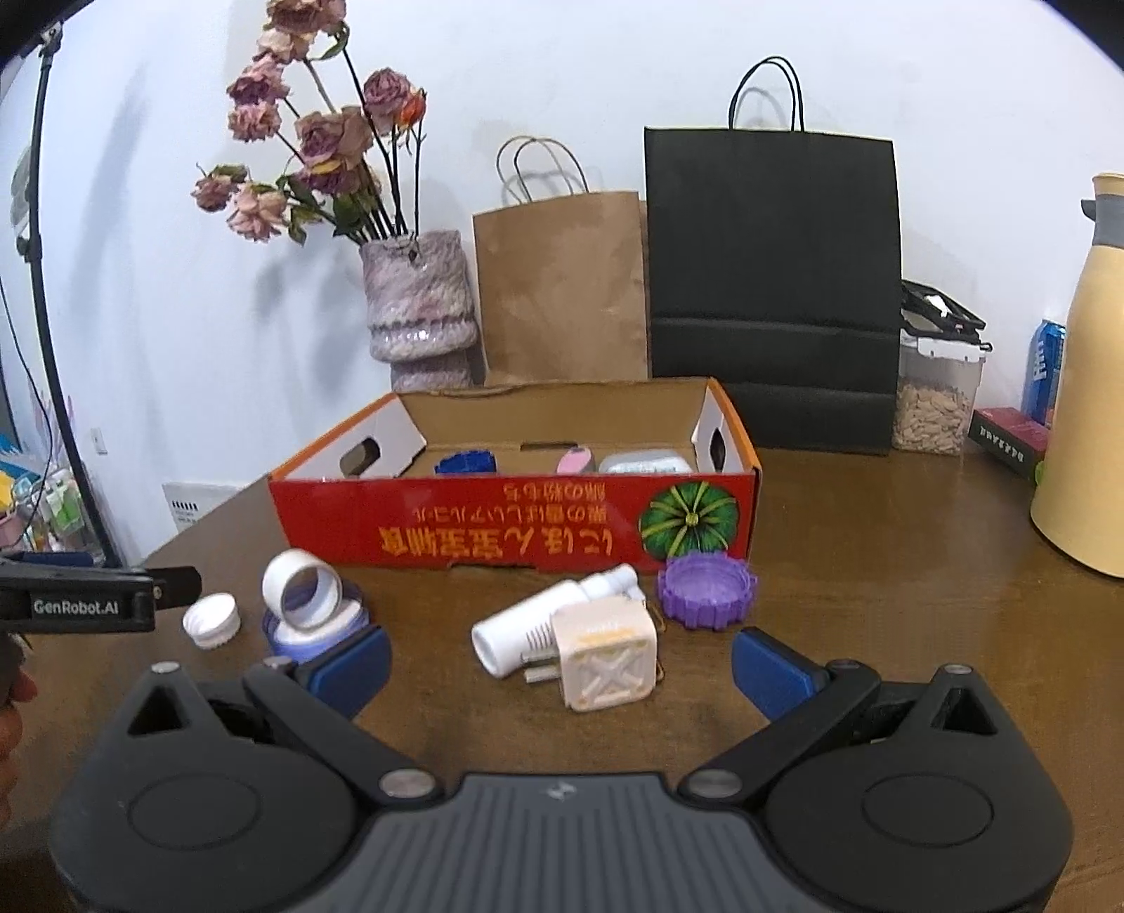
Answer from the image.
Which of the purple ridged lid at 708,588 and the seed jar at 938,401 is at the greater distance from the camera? seed jar
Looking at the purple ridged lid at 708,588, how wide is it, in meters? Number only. 0.054
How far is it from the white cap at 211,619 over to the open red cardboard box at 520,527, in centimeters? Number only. 21.6
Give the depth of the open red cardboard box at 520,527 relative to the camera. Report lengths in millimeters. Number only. 321
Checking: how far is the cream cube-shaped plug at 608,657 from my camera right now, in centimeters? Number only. 21.9
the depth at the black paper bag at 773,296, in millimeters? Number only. 447
